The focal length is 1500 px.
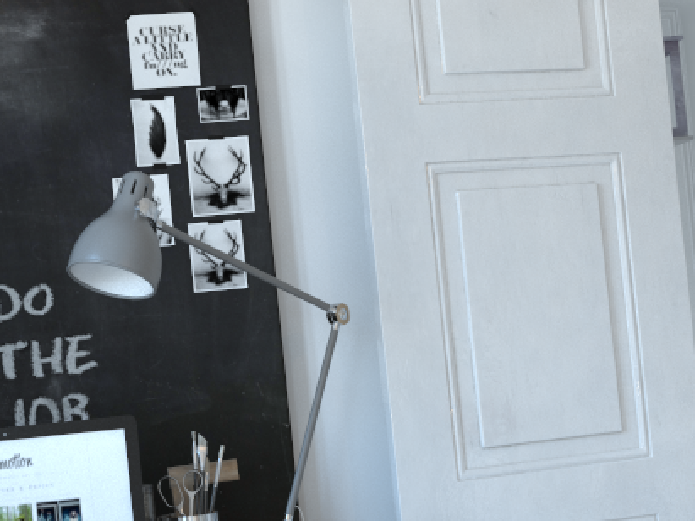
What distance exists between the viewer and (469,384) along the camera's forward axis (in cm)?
287

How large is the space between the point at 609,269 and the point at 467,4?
1.93 feet

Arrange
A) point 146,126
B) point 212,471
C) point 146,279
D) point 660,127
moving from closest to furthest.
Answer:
point 146,279 → point 212,471 → point 146,126 → point 660,127

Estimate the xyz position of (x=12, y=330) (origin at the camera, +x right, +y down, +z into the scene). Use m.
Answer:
(-0.63, 0.13, 2.79)

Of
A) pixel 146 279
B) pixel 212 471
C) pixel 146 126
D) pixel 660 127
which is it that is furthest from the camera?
pixel 660 127

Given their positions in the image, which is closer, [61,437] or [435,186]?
[61,437]

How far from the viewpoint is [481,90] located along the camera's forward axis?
294 cm

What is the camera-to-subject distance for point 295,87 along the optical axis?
3.00 metres

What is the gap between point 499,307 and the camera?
114 inches

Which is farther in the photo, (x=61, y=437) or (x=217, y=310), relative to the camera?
(x=217, y=310)

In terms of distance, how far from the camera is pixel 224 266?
288 centimetres

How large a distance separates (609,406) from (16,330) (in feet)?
3.80

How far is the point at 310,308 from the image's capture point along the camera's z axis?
2.97 metres

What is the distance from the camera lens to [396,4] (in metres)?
2.89

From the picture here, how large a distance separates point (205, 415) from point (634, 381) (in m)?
0.85

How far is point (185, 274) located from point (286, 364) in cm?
27

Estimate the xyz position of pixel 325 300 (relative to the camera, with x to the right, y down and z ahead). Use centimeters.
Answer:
(-4, 8, 297)

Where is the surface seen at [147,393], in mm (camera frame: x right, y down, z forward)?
(-380, 252, 2828)

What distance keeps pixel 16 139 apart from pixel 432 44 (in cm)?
81

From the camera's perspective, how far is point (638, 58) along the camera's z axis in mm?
3061

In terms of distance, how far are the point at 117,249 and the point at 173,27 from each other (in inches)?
27.5

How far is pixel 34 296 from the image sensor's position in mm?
2805
